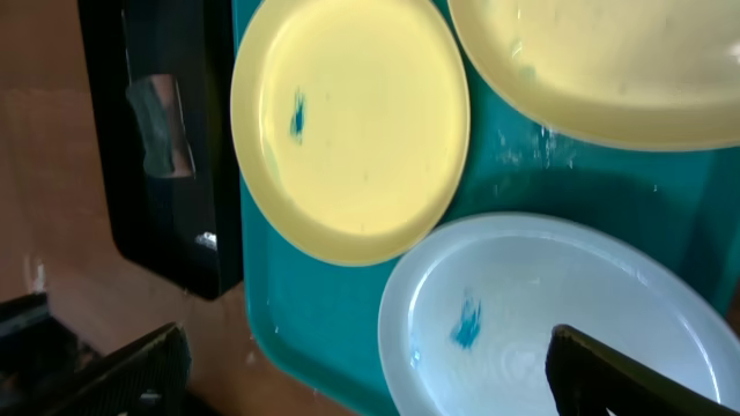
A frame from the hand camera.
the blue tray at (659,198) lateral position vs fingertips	Right by 5 inches.
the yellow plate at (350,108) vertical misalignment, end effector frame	Up by 1 inch.
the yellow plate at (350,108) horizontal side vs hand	Left.
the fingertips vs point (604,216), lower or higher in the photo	Lower.
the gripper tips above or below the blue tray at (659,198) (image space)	Below.
